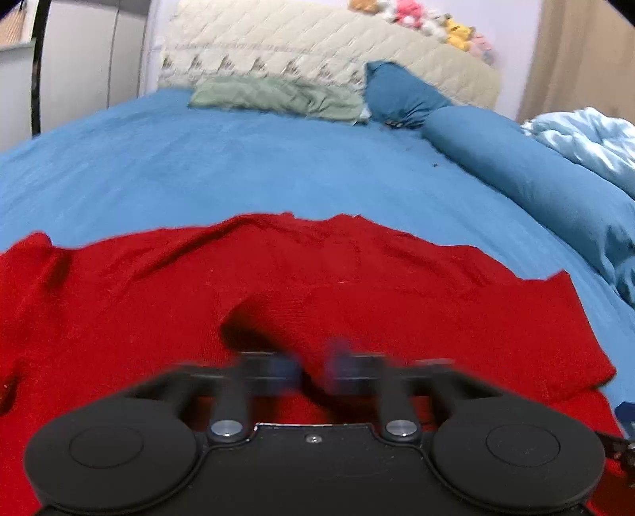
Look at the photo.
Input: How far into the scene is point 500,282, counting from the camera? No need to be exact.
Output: 26 cm
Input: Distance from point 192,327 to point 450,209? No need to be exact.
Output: 41 cm
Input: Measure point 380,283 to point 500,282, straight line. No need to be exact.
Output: 14 cm
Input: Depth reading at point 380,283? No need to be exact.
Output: 22 cm
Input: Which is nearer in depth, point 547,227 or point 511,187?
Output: point 547,227
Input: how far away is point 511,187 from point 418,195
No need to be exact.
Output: 31 cm
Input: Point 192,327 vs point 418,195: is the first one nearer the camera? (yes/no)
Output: yes
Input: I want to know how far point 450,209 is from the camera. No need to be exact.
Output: 42 cm
